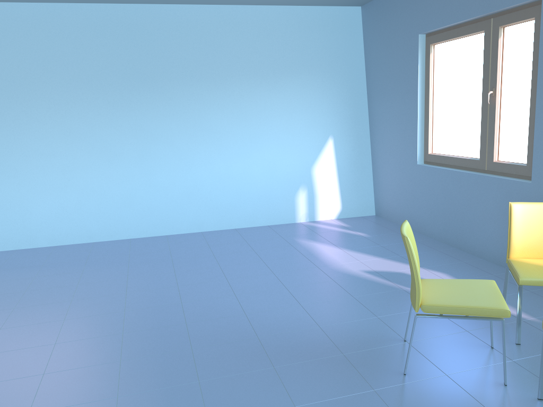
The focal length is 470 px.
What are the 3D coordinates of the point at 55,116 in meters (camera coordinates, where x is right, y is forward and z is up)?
(-2.22, 4.84, 0.90)

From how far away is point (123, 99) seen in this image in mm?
4995

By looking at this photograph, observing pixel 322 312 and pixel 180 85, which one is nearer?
pixel 322 312

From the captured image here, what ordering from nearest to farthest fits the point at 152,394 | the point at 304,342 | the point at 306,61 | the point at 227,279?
the point at 152,394 < the point at 304,342 < the point at 227,279 < the point at 306,61

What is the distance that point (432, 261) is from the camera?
13.0 ft

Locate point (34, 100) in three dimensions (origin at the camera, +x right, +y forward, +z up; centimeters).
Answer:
(-241, 477, 104)

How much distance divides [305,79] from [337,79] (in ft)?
1.33

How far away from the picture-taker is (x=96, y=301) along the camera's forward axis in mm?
3450

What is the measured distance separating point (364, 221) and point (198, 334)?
3102 mm

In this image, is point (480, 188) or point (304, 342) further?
point (480, 188)

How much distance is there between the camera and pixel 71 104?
4866 millimetres

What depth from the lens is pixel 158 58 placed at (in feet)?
16.6

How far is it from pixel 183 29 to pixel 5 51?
5.86ft

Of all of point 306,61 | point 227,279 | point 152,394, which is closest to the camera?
point 152,394

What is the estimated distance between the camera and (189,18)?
202 inches

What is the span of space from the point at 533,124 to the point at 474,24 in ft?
3.45

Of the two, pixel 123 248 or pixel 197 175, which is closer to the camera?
pixel 123 248

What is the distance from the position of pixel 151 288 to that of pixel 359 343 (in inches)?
69.3

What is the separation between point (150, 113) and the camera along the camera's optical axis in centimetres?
507

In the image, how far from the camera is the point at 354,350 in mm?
2571

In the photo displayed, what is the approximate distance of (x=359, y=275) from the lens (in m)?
3.73

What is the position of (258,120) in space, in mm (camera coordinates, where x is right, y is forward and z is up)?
(-149, 5376, 949)

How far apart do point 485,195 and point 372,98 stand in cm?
216
